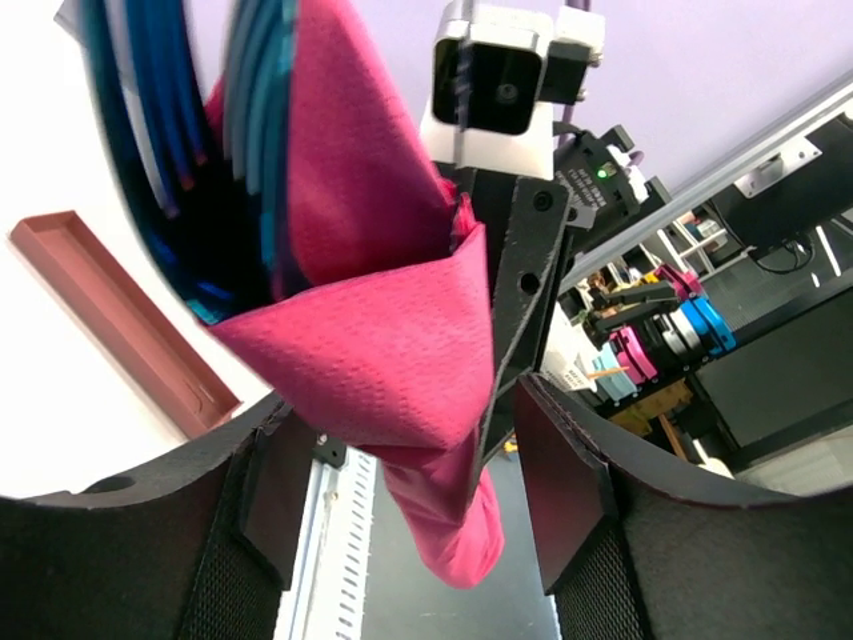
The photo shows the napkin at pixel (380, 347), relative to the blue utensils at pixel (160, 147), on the right.
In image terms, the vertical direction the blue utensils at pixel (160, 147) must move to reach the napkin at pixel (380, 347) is down.
